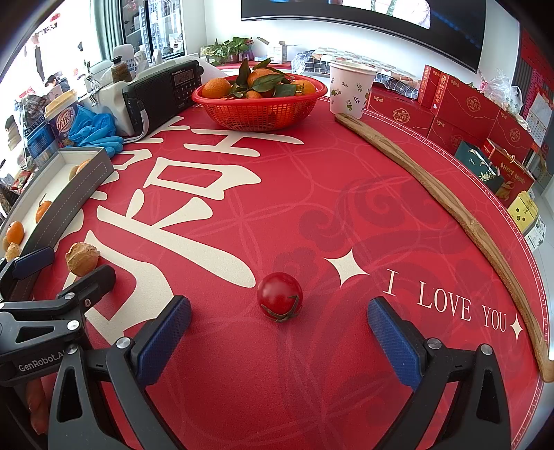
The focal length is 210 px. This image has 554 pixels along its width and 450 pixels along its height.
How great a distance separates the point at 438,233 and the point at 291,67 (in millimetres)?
1596

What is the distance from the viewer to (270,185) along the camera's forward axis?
0.17 meters

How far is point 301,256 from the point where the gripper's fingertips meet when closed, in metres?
0.03

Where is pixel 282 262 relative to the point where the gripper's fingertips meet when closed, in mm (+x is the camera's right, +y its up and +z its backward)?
(1, 20, -3)

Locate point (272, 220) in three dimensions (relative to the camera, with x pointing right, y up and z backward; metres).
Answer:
(-0.005, 0.012, -0.152)

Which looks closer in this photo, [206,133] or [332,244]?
[332,244]

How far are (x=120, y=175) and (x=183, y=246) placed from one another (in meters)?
0.15

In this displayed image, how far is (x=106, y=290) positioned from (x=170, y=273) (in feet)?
0.16

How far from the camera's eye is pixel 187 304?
105 mm

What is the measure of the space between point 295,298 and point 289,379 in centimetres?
4.4

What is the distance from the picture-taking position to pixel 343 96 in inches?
9.62

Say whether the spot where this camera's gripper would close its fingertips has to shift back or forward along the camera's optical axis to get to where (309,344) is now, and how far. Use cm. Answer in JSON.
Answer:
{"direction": "back", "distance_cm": 2.6}

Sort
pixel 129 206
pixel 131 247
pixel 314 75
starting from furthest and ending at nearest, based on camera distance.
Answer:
pixel 314 75
pixel 129 206
pixel 131 247

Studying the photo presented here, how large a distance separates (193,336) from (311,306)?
0.07 meters

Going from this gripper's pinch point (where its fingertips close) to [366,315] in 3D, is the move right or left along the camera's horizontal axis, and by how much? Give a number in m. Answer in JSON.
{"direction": "right", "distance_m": 0.050}

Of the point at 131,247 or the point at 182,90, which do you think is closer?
the point at 131,247

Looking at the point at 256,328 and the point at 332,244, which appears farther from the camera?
the point at 332,244

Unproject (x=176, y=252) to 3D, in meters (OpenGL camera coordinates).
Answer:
(-0.071, -0.011, -0.136)

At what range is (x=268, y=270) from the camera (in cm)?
12.9

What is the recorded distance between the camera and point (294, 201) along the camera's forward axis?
0.536 ft

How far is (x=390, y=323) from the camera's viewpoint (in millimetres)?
82

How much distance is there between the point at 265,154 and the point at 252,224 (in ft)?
0.30

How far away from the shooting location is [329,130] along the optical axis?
24.2 cm

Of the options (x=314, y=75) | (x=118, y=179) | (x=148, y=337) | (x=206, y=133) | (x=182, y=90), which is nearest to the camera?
(x=148, y=337)

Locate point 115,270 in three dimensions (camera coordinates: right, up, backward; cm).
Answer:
(-12.3, -2.6, -12.4)

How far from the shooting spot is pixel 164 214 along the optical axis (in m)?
0.16

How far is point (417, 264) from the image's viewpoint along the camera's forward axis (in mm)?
130
